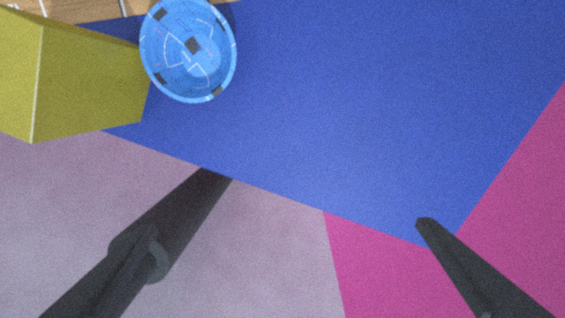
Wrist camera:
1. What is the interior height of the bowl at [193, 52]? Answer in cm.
3
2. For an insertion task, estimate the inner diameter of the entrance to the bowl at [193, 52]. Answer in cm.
9
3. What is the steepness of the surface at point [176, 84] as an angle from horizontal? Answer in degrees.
57
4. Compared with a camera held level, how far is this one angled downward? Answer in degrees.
73
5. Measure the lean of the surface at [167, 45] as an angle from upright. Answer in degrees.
34
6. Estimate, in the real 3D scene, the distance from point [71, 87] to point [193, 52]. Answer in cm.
12
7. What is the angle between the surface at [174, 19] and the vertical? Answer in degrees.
33
